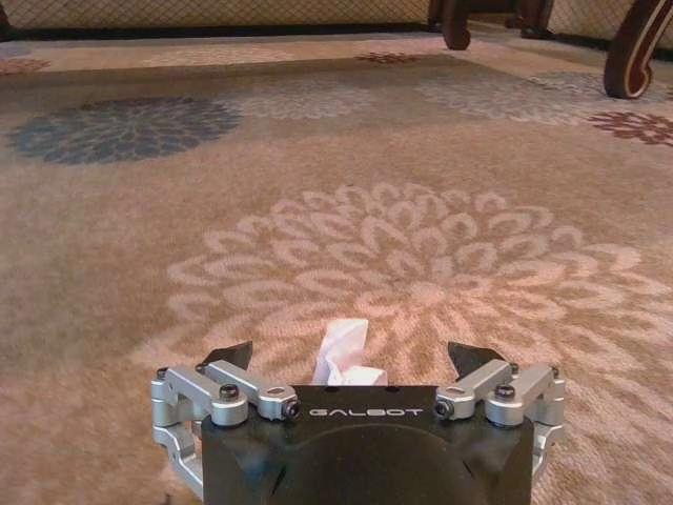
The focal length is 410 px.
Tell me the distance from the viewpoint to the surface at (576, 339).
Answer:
about 0.312 meters
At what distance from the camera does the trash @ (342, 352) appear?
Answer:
about 0.244 meters
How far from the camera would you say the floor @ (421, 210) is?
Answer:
about 0.474 meters
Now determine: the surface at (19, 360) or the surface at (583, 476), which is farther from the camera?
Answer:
the surface at (19, 360)
